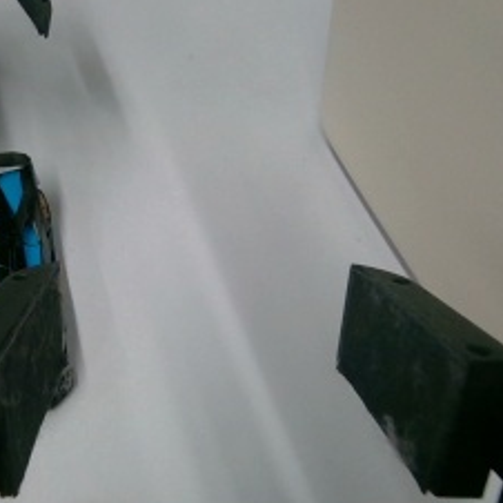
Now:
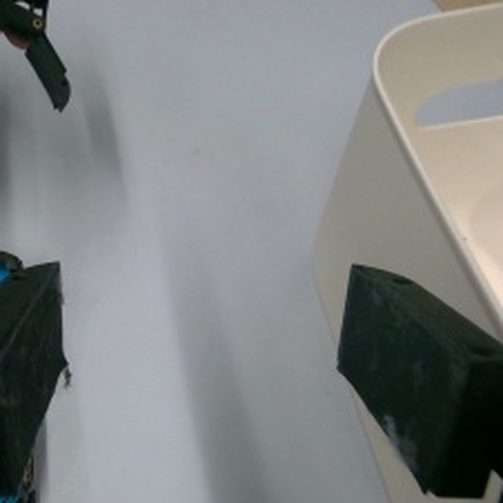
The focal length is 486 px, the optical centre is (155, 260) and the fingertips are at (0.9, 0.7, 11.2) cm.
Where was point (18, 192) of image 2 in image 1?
[17, 135]
